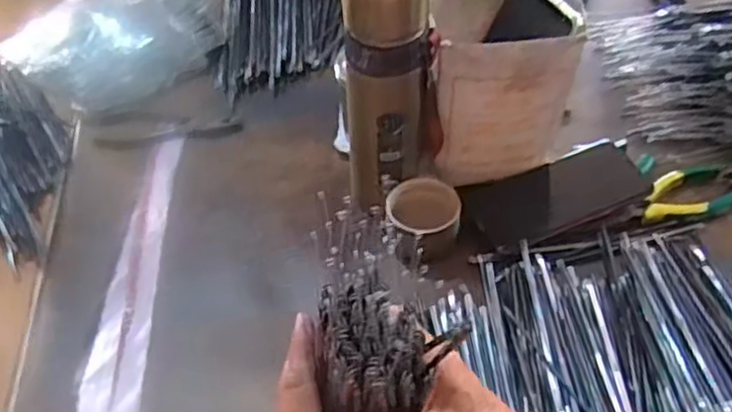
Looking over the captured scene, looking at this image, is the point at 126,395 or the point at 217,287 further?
the point at 217,287

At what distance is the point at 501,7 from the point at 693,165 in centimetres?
24.1

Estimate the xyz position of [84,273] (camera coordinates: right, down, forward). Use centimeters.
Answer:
(-26.4, 6.4, 63.3)

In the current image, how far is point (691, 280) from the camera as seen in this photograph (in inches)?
22.30

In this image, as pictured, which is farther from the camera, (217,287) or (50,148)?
(50,148)

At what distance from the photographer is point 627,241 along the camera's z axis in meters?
0.61

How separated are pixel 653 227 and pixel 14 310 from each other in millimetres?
586

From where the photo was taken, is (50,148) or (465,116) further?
(50,148)

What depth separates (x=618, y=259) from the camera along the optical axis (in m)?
0.59

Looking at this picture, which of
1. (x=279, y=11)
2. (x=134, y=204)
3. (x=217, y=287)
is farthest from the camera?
(x=279, y=11)

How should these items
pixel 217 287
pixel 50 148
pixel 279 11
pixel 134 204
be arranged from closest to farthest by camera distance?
pixel 217 287 < pixel 134 204 < pixel 50 148 < pixel 279 11

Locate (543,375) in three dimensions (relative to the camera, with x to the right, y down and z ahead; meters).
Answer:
(0.131, 0.127, 0.513)

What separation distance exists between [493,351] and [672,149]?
0.999 feet

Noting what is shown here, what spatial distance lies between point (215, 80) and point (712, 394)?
0.58 m

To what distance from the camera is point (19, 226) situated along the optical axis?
660 mm

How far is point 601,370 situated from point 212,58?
0.55 m

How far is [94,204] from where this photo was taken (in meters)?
0.69

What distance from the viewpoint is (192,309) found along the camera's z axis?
0.59m

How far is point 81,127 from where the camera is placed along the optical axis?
76.2 cm

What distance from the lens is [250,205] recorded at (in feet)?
2.29

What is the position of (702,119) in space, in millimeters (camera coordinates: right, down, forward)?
(318, -78, 700)

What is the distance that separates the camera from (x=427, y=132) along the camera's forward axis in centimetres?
61.2

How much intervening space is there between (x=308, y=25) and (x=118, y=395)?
49.0cm
